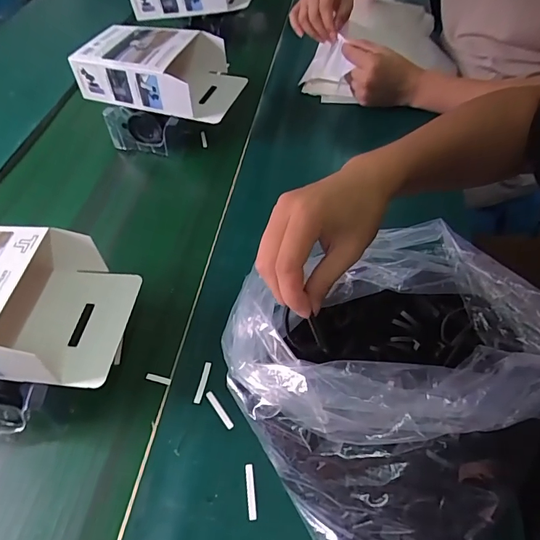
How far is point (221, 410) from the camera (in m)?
0.440
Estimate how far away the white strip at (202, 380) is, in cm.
46.2
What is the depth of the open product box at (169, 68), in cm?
73.8
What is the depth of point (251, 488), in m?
0.389
